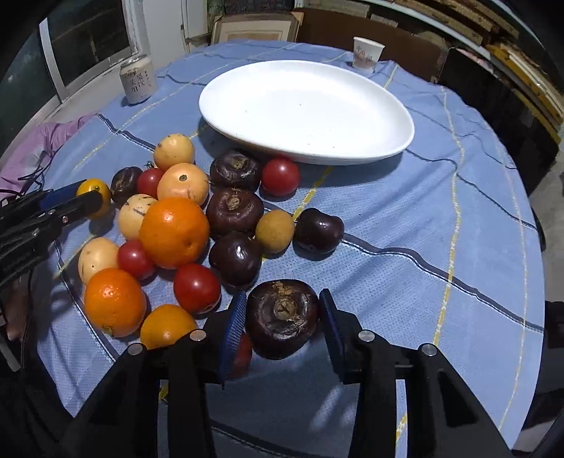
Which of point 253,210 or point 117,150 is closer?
point 253,210

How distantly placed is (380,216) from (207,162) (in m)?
0.167

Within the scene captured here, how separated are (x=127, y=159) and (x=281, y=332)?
256mm

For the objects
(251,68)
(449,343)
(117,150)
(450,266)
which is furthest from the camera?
(251,68)

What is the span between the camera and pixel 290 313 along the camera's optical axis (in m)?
0.115

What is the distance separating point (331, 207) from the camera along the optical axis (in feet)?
0.567

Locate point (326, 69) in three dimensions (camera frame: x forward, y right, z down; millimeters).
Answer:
(265, 69, -275)

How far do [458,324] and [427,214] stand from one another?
10.7cm

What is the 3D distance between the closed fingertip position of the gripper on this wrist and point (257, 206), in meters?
0.066

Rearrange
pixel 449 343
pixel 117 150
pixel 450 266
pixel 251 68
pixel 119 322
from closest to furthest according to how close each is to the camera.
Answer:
pixel 119 322, pixel 449 343, pixel 450 266, pixel 117 150, pixel 251 68

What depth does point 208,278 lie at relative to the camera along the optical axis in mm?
118

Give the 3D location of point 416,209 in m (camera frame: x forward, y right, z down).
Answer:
(0.176, 0.125, -0.029)

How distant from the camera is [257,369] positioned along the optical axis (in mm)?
114

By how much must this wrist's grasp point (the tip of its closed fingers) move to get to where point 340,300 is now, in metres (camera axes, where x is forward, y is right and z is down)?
(0.007, 0.037, 0.003)

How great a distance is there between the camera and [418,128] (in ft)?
0.847

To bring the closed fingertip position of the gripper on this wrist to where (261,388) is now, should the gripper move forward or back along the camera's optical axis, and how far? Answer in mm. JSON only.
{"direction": "back", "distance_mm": 21}

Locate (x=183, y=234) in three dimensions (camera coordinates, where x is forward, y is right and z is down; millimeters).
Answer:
(118, -59, -3)

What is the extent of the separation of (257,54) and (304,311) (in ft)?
1.902

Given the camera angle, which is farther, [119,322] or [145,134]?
[145,134]

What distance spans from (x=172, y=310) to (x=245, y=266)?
51 millimetres

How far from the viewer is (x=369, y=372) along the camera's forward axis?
58 millimetres

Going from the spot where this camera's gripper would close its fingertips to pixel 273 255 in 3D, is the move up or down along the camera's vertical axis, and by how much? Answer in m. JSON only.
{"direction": "up", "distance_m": 0.026}

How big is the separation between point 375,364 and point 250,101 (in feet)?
0.970

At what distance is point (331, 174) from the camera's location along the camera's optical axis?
0.189 metres

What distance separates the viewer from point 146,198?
0.455 feet

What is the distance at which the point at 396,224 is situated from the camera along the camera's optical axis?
16.7cm

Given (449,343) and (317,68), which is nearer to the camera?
(449,343)
